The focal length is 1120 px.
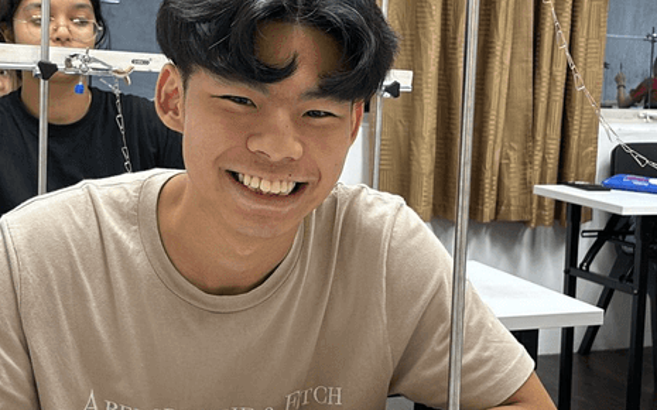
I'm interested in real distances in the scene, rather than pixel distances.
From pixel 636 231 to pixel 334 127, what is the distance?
2.76 meters

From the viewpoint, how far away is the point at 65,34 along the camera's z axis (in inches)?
99.5

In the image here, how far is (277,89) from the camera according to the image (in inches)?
41.9

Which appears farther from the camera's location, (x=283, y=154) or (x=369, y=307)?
(x=369, y=307)

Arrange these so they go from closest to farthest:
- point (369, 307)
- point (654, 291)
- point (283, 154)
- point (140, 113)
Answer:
point (283, 154) → point (369, 307) → point (140, 113) → point (654, 291)

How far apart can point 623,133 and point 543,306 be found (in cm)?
274

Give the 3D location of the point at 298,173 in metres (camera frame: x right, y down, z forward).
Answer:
(-0.03, -0.03, 1.09)

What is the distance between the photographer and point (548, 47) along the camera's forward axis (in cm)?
461

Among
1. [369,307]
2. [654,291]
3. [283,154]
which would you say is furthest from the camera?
[654,291]

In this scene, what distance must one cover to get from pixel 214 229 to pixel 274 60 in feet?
0.66

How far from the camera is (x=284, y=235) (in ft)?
3.88

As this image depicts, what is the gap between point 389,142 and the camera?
4.43 metres

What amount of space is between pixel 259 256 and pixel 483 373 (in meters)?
0.31

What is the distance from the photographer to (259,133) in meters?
1.08

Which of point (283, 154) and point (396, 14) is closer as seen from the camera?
point (283, 154)

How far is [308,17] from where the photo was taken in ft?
3.45

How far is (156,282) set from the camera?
1.18 metres

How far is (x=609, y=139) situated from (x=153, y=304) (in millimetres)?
4018

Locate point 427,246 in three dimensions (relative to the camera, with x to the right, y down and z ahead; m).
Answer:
(0.12, 0.05, 1.32)

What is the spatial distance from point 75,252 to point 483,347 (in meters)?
0.48

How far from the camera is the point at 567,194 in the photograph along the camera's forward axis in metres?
4.00

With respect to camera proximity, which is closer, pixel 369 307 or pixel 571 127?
pixel 369 307

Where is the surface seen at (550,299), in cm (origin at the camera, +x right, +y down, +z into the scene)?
(49, 21, 245)
